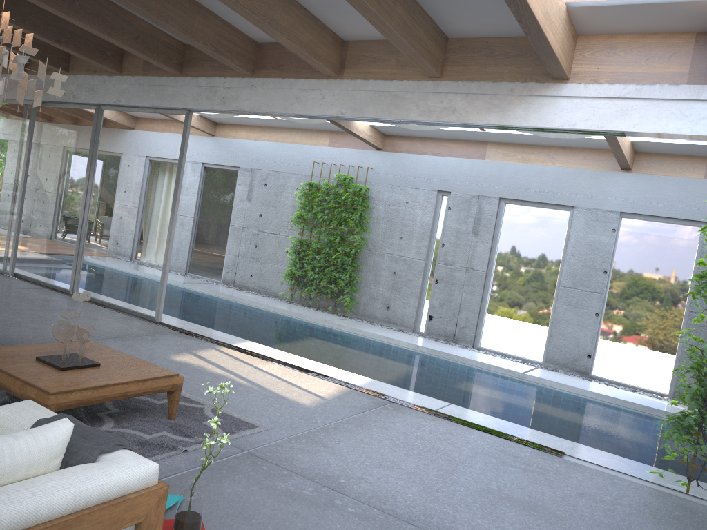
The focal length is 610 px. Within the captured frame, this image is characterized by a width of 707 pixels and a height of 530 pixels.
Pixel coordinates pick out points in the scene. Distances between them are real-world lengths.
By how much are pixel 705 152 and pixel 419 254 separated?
4.48 meters

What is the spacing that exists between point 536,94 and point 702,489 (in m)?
3.52

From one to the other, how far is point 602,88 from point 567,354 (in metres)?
5.16

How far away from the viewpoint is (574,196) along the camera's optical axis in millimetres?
9239

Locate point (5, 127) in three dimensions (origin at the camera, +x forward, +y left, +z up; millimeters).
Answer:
(9757, 5551, 2195)

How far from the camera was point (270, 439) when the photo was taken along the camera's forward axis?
14.5ft

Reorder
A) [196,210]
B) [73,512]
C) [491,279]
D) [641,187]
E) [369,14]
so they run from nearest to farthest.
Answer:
[73,512], [369,14], [641,187], [491,279], [196,210]

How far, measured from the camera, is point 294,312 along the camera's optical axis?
10.6 metres

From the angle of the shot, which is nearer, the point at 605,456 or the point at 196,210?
the point at 605,456

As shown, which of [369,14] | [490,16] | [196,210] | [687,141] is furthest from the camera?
[196,210]

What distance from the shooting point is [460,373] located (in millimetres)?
8173

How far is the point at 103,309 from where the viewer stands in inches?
321

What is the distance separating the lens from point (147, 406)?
466 centimetres

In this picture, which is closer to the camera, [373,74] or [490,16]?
[490,16]

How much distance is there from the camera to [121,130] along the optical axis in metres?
8.39

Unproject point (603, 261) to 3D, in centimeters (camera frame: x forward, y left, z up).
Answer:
(898, -366, 6)

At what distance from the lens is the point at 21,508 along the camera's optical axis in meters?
2.03

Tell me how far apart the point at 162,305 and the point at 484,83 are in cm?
484

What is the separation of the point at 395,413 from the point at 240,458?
1.96 metres

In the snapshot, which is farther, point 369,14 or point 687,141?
point 687,141

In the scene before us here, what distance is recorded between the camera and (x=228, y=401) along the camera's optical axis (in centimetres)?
514

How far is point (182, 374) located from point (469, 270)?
18.5 feet

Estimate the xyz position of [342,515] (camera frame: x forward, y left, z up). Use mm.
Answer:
(3433, 60, -1407)
